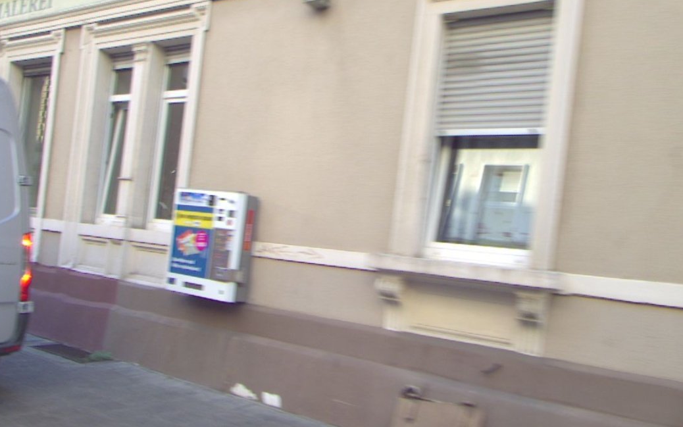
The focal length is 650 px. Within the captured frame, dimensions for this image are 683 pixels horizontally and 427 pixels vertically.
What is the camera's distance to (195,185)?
710 centimetres

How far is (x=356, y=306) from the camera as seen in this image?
5.66 meters

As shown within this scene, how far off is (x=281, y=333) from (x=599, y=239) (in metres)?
2.98

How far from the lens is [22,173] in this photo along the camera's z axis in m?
5.56

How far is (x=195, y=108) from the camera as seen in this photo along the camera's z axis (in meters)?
7.20

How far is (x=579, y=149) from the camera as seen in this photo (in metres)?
4.68

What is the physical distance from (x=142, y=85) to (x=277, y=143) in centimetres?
243

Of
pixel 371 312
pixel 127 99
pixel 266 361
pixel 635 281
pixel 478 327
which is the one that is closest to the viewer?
pixel 635 281

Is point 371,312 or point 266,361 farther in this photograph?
point 266,361

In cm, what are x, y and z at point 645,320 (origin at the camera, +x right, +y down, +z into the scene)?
(205, 69, 426)

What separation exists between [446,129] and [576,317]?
6.20 feet

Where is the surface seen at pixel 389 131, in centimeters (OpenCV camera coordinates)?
(42, -67, 567)

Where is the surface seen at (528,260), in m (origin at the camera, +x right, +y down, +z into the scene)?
(1.46, 0.35, 5.00)

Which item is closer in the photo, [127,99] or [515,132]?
[515,132]

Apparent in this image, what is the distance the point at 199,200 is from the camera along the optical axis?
21.5ft

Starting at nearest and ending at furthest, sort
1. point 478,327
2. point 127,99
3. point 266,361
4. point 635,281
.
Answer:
point 635,281 < point 478,327 < point 266,361 < point 127,99

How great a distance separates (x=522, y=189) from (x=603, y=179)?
83 cm

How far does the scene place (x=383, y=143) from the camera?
5.71 m

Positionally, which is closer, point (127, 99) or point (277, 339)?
point (277, 339)

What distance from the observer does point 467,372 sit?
490cm

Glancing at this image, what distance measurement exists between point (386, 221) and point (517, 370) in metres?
1.67

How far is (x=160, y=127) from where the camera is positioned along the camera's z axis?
8077 mm

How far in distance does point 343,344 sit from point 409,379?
77 cm
